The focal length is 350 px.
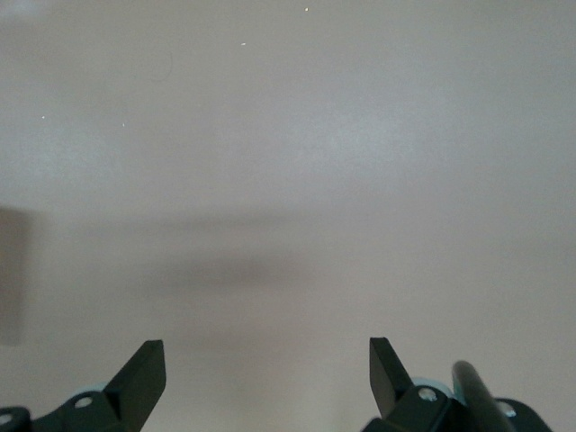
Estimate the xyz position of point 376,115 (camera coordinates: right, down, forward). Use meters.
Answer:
(0.142, -0.167, 0.572)

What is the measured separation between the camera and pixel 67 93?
23.04 inches

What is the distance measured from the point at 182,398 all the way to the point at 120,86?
572 millimetres

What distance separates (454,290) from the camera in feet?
1.991

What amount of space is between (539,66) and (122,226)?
0.744 metres

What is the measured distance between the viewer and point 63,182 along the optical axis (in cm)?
60.7

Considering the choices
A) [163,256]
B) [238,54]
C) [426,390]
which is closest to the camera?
[426,390]

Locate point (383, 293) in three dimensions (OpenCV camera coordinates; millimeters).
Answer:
(165, 135, 612)

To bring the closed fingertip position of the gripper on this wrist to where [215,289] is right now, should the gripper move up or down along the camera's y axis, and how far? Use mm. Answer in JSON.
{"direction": "down", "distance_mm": 69}

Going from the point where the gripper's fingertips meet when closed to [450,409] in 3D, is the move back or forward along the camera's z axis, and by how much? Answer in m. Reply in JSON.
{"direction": "back", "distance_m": 0.061}

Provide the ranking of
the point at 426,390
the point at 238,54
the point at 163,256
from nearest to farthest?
the point at 426,390, the point at 238,54, the point at 163,256

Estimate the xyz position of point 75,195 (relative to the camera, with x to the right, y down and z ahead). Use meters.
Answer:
(-0.379, -0.038, 0.609)

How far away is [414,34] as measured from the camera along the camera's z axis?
1.812ft

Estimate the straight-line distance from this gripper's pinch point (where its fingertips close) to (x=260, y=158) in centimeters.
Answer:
45.5

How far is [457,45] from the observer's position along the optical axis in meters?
0.552

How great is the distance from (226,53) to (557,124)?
1.815 feet

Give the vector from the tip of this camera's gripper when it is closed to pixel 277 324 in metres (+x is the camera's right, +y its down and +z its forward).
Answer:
(-0.012, 0.133, 0.463)

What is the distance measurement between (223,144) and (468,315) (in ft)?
1.709

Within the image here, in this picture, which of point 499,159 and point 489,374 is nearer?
point 499,159

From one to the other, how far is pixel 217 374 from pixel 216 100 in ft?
1.616

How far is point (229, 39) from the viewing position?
1.850 feet

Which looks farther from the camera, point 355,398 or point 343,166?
point 355,398

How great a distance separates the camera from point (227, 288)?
24.47 inches

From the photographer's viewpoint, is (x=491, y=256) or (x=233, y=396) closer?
(x=491, y=256)

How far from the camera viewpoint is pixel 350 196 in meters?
0.591

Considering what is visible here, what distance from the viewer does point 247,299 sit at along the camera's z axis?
2.044ft

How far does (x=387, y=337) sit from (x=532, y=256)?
11.21 inches
